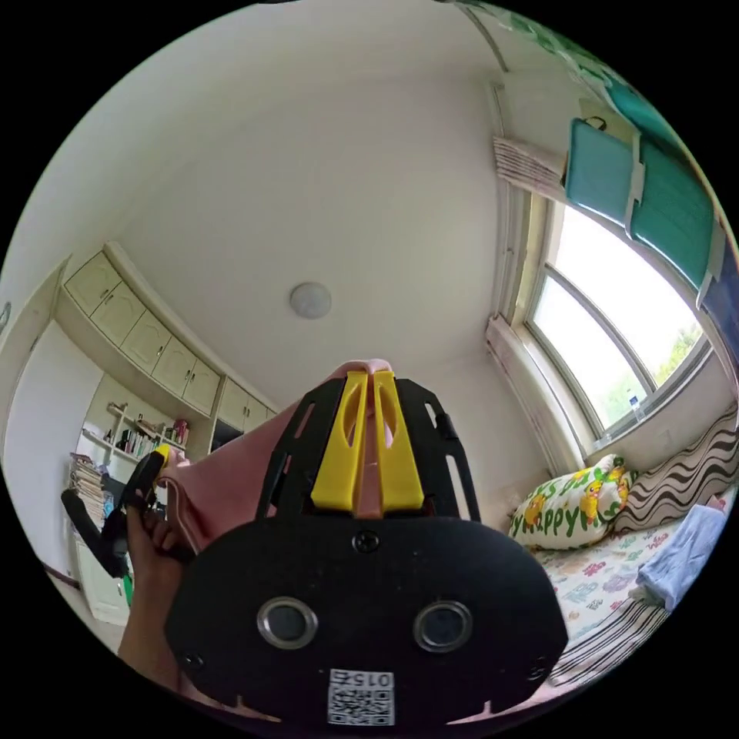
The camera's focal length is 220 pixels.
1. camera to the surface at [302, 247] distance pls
150 cm.
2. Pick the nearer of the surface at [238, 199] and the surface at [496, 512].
The surface at [238, 199].
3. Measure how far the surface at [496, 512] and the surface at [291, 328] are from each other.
290 cm.
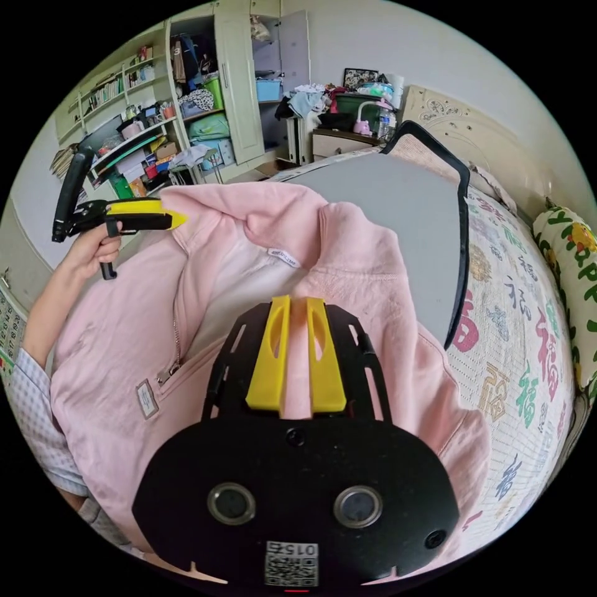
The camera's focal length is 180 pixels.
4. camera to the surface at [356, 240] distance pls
18 cm.
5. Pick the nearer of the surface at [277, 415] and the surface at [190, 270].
The surface at [277, 415].
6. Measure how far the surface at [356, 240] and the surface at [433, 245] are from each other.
20 cm.
